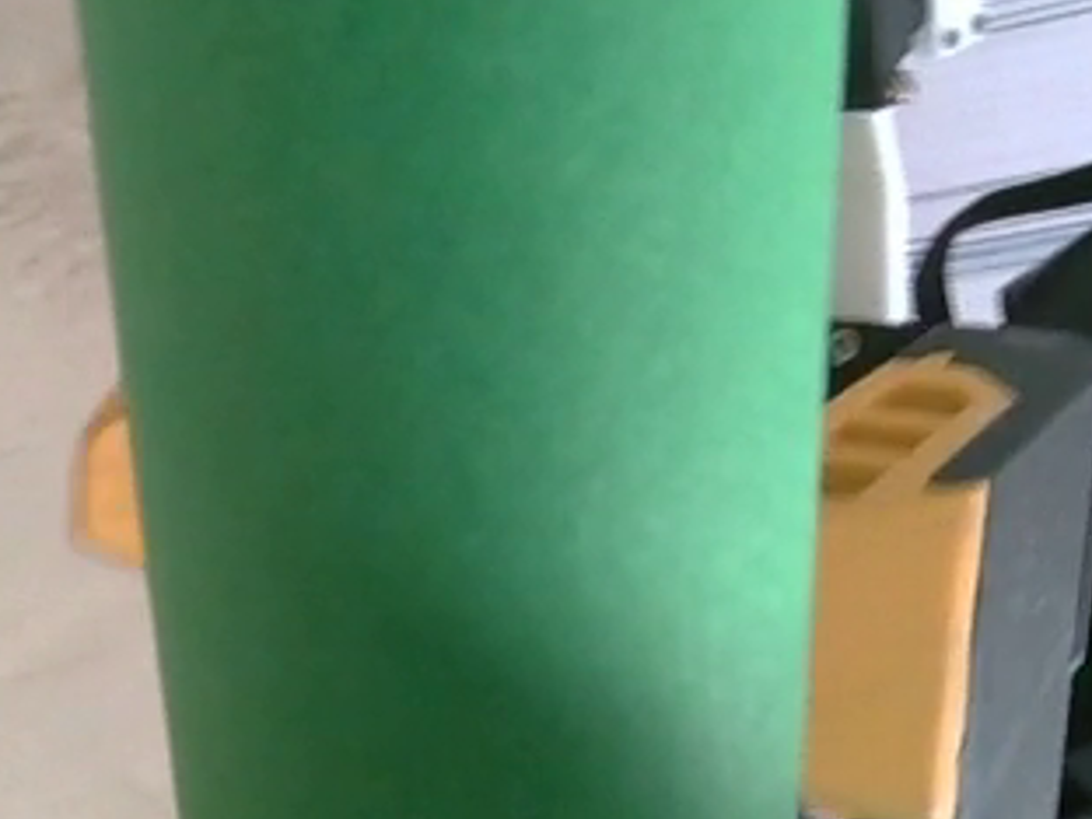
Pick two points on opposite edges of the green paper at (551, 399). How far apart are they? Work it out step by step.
True size ~ 2.4 cm
Endpoints: (134, 399), (820, 399)
Size in the image = 820 - 134 = 686 px
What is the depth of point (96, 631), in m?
0.406
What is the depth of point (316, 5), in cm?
4.0
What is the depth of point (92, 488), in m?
0.191
